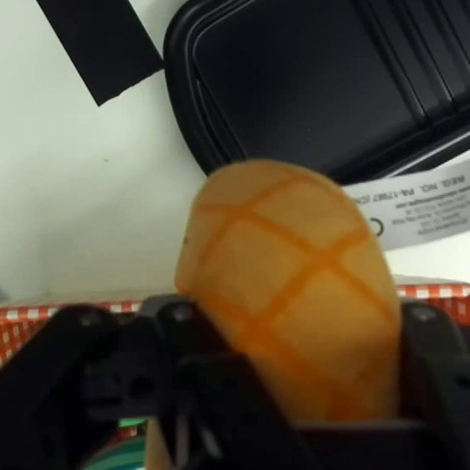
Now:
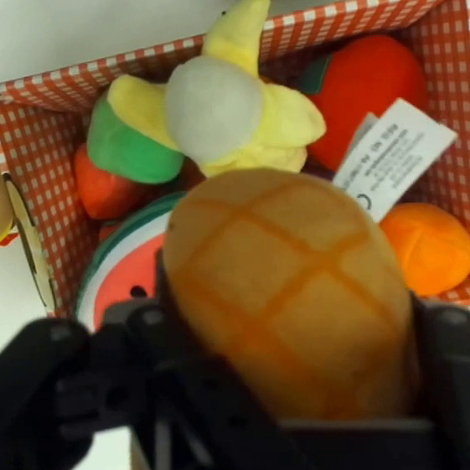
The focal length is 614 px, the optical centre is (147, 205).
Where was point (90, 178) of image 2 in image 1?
hidden
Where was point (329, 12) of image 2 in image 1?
hidden
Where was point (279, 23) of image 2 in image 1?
hidden
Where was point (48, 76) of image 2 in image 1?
[24, 313]
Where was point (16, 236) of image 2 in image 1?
out of view
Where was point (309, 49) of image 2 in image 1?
hidden
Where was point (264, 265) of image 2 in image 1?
moved
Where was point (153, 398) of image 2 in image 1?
on the gripper
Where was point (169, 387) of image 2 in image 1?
on the gripper
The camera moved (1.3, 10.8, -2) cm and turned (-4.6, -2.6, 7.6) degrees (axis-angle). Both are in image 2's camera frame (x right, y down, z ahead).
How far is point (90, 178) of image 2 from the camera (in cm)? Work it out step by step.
Same point in image 1: hidden, so can't triangulate
Depth ~ 39.9 cm
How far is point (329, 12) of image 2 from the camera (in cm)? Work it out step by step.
Same point in image 1: hidden, so can't triangulate
Depth ~ 31.4 cm
